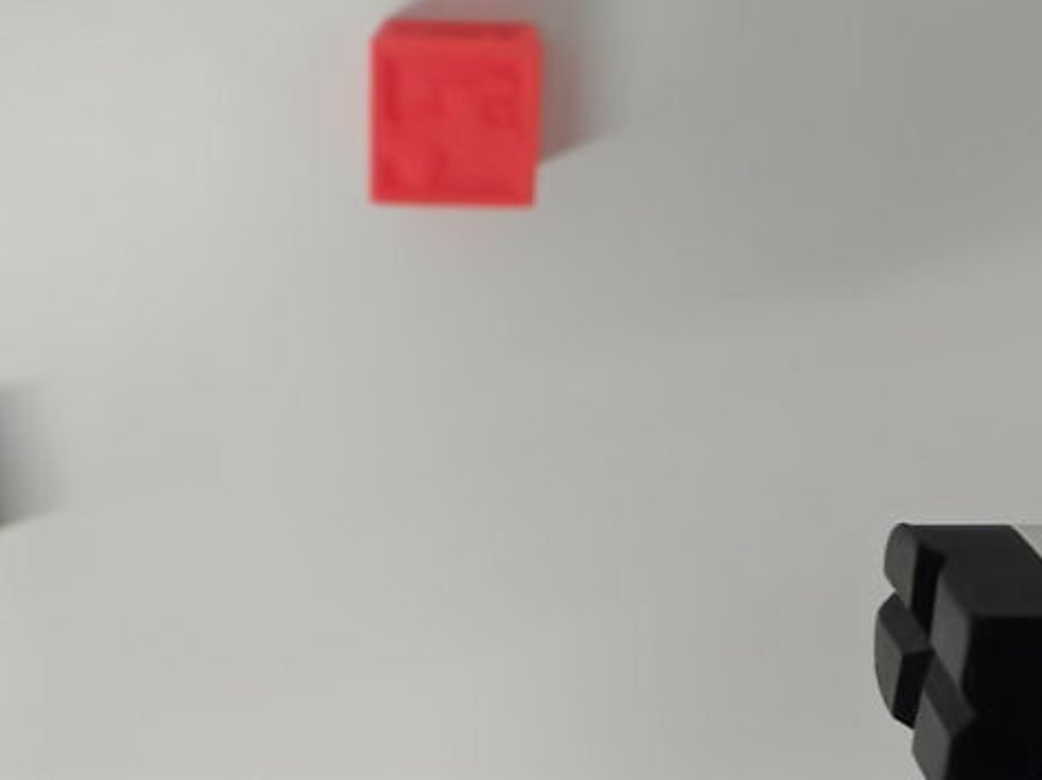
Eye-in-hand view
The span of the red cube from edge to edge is 5.3 cm.
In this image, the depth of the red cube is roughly 35.6 cm.
